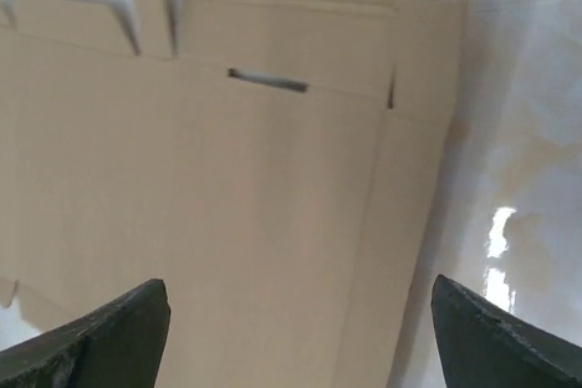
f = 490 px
Q1. In order to align with the cardboard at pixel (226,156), should the arm translate left or right?
A1. Left

Q2. Robot self-check: advance 20 centimeters in gripper direction; still short of the cardboard?
A2. No

